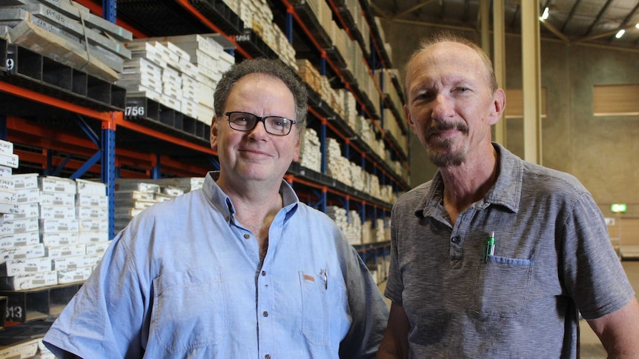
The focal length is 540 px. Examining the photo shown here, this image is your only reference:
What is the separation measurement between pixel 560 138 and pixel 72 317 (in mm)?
21389

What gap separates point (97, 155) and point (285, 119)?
6.29 feet

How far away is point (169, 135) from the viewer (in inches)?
161

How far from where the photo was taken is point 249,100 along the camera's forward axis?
1.88 meters

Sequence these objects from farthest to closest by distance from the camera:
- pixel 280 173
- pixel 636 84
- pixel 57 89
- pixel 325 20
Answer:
1. pixel 636 84
2. pixel 325 20
3. pixel 57 89
4. pixel 280 173

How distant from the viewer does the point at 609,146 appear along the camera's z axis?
20312 millimetres

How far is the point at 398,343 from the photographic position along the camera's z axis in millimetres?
2051

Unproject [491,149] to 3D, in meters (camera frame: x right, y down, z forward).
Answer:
(0.62, -0.11, 1.92)

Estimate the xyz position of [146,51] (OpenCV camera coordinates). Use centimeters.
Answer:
(-120, -89, 371)

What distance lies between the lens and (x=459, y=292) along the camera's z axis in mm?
1756

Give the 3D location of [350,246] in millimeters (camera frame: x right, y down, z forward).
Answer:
(125, 274, 2174)

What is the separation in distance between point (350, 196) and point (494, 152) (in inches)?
353

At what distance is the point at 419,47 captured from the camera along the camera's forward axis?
2.04m

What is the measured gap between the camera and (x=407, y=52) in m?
21.0

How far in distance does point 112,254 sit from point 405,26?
67.9 feet

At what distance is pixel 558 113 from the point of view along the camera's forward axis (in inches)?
808

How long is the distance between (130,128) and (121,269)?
2.03 m

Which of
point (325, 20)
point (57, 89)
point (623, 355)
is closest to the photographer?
point (623, 355)

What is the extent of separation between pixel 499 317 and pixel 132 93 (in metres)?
2.79

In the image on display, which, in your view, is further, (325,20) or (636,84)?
(636,84)

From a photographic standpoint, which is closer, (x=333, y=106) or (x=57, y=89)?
(x=57, y=89)

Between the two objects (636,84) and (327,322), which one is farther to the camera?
(636,84)

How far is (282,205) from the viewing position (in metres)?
2.04
